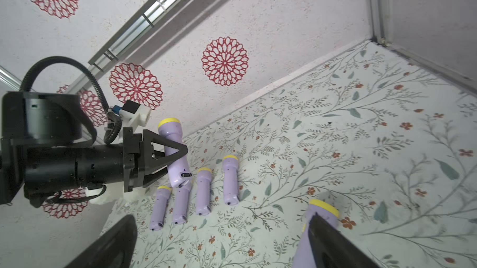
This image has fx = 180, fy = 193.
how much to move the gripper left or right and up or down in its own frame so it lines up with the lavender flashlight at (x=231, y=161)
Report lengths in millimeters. Right by 19 millimeters, down by 208 millimeters
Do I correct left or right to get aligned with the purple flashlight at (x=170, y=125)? Left
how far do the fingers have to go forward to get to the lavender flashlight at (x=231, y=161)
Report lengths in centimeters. 33 centimeters
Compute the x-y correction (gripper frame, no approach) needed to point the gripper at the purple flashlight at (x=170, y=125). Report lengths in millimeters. Left by 101 millimeters, down by 58 millimeters
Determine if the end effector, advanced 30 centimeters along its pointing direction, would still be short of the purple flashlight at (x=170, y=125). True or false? False
